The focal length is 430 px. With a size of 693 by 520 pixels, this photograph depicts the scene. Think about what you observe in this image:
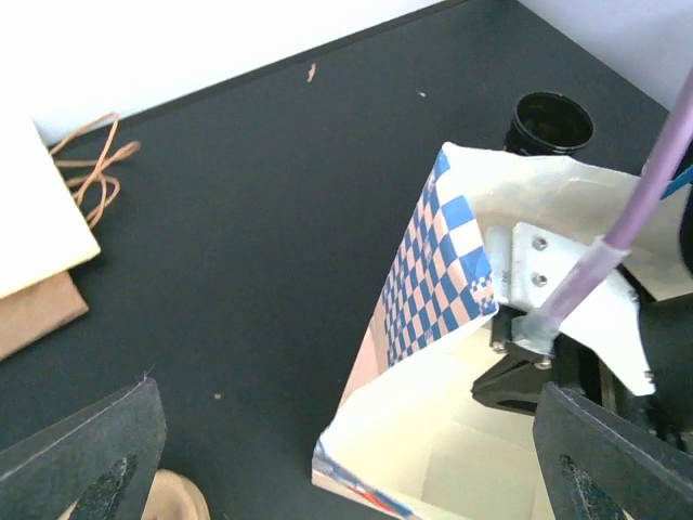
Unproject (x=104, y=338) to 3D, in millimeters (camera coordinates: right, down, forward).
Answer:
(-232, 72, 402)

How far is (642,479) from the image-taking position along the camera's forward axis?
0.202 ft

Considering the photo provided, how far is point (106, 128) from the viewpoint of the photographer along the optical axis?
1.732ft

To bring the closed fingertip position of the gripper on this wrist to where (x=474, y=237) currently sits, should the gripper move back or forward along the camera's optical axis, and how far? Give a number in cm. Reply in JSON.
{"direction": "forward", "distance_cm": 6.6}

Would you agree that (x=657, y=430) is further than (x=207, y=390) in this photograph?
No

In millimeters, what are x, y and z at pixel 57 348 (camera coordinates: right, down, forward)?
(-272, 80, 394)

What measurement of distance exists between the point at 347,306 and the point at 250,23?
402mm

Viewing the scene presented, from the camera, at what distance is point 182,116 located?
546 mm

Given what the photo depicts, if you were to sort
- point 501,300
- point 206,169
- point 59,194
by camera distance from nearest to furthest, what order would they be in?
point 501,300 < point 59,194 < point 206,169

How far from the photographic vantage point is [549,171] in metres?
0.187

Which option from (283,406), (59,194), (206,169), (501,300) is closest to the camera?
(501,300)

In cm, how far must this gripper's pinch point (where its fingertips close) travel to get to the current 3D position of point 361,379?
31.7

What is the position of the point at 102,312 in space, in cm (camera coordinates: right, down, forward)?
(-24.1, 4.9, 41.4)

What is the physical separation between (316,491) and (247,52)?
0.551 meters

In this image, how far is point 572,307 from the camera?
0.144 m

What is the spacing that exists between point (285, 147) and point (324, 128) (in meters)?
0.061

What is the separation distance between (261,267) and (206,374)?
0.121m

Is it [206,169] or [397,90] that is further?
[397,90]

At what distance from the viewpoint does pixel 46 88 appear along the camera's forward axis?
0.473 meters

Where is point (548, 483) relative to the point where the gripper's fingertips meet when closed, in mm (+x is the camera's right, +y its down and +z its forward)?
(42, 14, -6)

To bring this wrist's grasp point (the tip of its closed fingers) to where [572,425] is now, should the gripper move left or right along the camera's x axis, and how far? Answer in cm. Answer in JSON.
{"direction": "right", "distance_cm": 4.2}

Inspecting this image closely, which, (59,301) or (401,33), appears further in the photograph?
(401,33)

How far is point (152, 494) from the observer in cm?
30.7

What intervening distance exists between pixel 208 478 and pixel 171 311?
159 mm

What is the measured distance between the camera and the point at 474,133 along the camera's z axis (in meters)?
0.573

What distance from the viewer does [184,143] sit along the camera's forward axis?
0.525m

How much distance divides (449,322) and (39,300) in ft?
1.334
